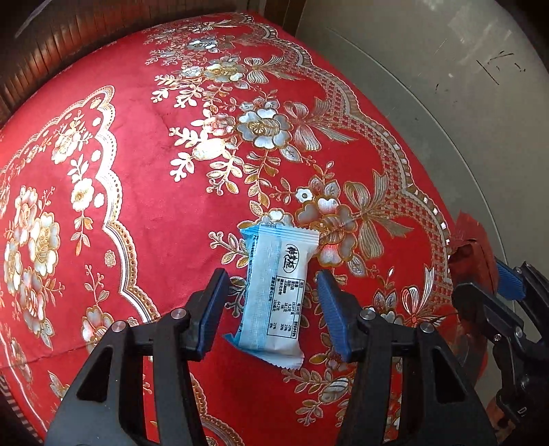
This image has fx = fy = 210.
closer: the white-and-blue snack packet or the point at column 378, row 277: The white-and-blue snack packet.
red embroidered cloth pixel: column 144, row 144
